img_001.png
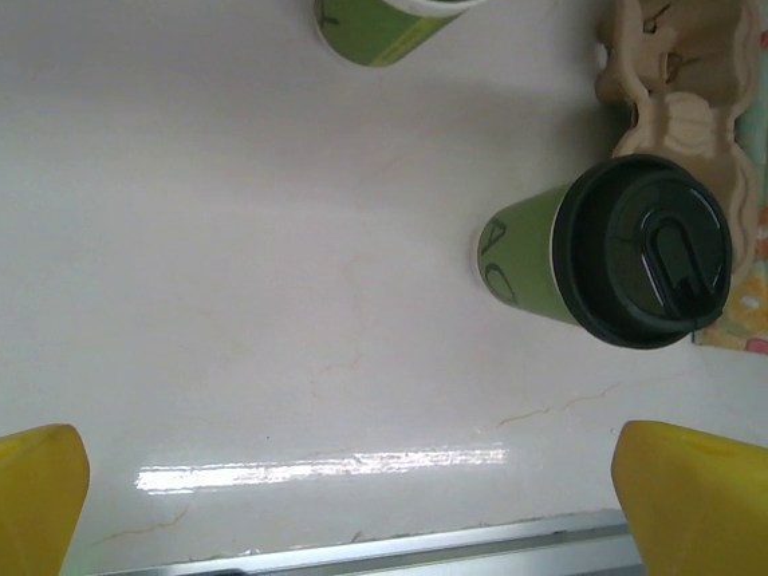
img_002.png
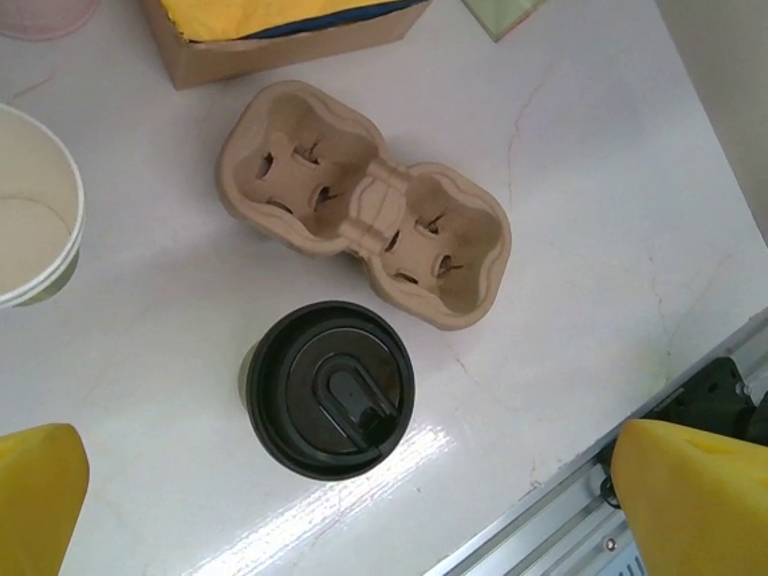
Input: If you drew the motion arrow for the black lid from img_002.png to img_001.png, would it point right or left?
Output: Right.
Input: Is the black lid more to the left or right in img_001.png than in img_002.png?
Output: Right.
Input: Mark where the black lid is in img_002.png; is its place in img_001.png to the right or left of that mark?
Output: Right.
